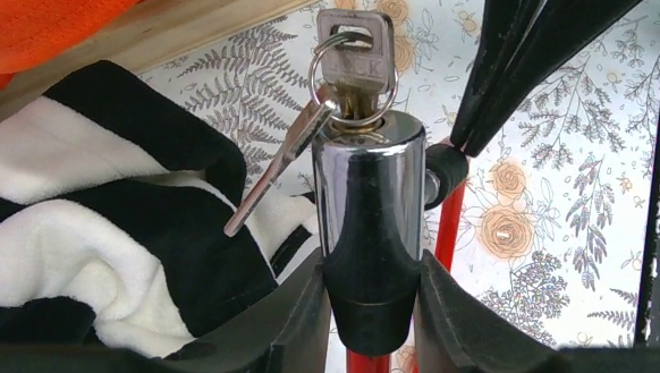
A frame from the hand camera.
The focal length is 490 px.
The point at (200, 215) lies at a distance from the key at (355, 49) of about 19.5 centimetres.
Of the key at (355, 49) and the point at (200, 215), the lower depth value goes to the key at (355, 49).
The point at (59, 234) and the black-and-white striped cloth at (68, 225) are 0.6 centimetres apart.
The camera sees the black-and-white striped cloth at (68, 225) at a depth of 24.3 centimetres.
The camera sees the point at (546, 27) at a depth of 11.5 centimetres.
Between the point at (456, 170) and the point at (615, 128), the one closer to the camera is the point at (456, 170).
